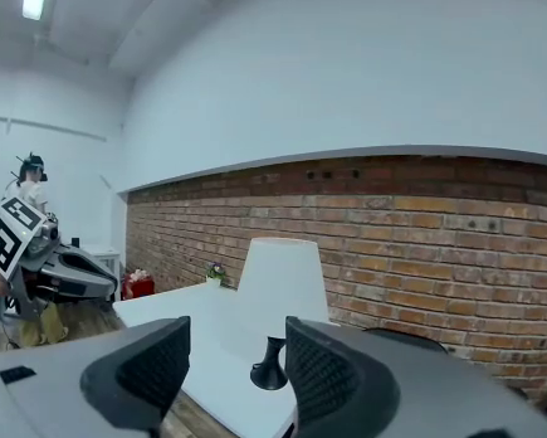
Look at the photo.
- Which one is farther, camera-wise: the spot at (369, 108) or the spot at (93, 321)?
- The spot at (93, 321)
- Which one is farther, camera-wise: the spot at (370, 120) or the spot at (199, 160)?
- The spot at (199, 160)
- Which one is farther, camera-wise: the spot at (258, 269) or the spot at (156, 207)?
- The spot at (156, 207)
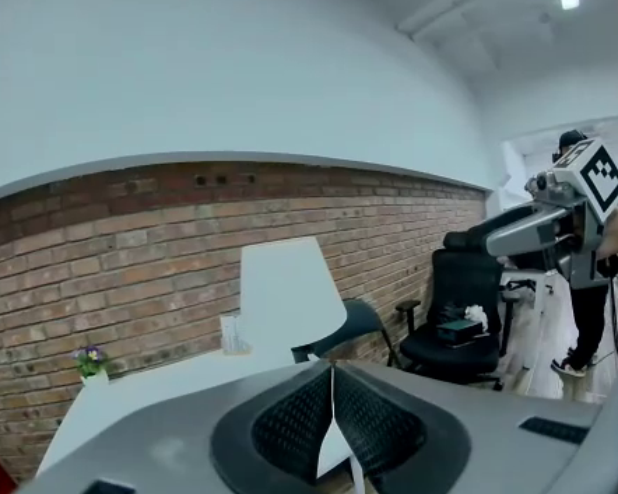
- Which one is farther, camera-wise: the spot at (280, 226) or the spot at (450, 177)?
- The spot at (450, 177)
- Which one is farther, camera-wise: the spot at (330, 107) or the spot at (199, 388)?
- The spot at (330, 107)
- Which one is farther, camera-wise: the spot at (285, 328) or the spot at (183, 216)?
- The spot at (183, 216)
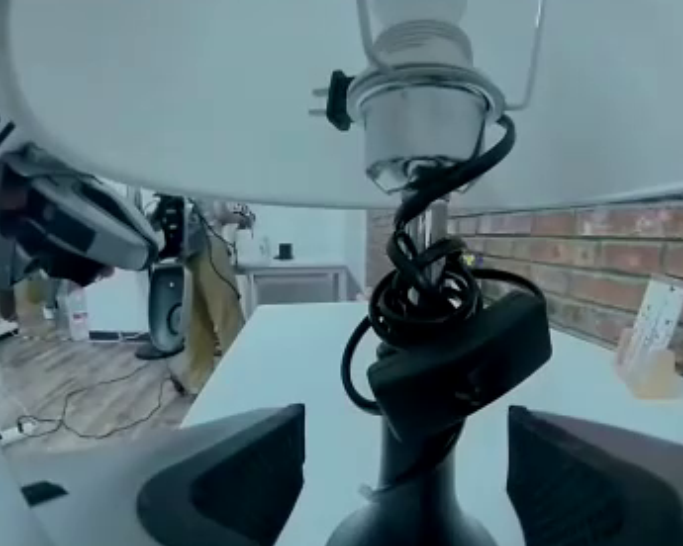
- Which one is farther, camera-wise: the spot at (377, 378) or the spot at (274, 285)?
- The spot at (274, 285)
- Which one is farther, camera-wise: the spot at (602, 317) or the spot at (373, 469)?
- The spot at (602, 317)
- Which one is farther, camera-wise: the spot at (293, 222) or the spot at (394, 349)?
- The spot at (293, 222)
